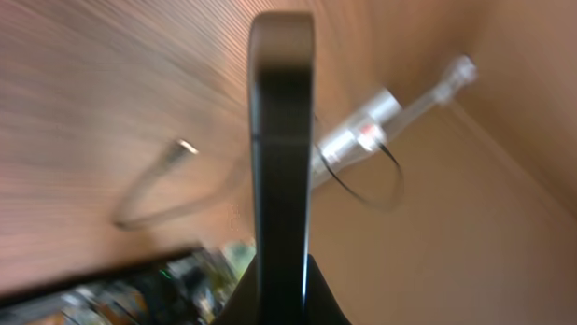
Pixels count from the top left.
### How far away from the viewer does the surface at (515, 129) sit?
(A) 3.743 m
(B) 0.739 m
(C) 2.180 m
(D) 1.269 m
B

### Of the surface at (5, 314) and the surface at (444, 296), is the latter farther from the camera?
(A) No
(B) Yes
B

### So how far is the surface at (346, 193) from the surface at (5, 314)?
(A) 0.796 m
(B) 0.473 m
A

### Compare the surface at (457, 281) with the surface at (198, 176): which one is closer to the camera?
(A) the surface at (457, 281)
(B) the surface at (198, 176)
B

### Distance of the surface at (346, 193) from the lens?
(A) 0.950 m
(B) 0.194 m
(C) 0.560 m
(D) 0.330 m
A

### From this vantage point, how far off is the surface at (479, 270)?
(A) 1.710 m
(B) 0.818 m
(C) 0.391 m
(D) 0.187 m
B

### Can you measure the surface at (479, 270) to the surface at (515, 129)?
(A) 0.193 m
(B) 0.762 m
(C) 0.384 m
C

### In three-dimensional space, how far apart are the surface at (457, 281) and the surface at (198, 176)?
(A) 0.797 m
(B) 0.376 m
A

